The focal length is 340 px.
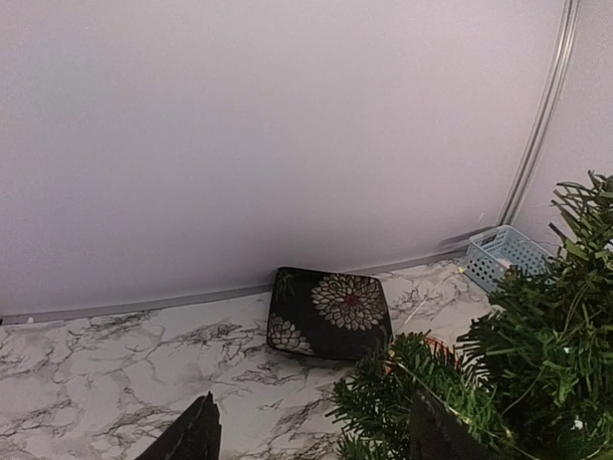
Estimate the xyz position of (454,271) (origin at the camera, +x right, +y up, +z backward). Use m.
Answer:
(0.336, -0.093, -0.711)

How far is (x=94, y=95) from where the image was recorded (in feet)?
1.129

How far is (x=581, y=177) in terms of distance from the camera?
23.92 inches

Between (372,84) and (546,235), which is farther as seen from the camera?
(546,235)

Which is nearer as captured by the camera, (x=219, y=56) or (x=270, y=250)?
(x=219, y=56)

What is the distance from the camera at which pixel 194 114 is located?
1.356ft

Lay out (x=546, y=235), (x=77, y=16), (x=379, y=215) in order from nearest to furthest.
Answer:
(x=77, y=16), (x=379, y=215), (x=546, y=235)

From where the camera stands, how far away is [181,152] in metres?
0.435

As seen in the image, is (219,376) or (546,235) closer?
(219,376)

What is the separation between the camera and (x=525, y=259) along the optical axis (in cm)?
73.1

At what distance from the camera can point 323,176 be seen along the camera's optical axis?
0.544m

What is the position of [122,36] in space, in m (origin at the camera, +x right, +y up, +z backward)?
(-0.224, 0.237, -0.322)

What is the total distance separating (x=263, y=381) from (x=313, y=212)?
0.289 metres

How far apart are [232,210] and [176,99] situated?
0.192 metres

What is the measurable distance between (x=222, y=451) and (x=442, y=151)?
62.2 cm

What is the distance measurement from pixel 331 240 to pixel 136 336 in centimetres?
37.9

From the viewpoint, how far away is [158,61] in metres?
0.358

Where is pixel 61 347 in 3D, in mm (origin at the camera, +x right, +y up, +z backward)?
(-376, -177, -397)

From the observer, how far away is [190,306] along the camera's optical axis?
0.524 m

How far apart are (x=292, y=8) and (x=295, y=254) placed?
407mm

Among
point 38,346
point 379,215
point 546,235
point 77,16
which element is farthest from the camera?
point 546,235

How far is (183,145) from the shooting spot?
0.431 m

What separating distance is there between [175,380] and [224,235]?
23.8 centimetres
